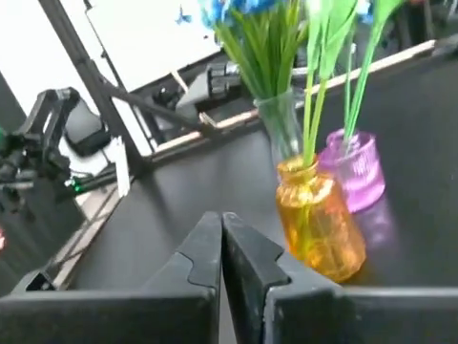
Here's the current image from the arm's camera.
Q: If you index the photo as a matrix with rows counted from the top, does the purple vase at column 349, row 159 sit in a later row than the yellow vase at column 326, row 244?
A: No.
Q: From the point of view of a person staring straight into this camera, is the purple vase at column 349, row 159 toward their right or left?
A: Left.
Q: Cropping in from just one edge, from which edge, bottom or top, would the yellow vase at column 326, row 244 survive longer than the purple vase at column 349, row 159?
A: Top.
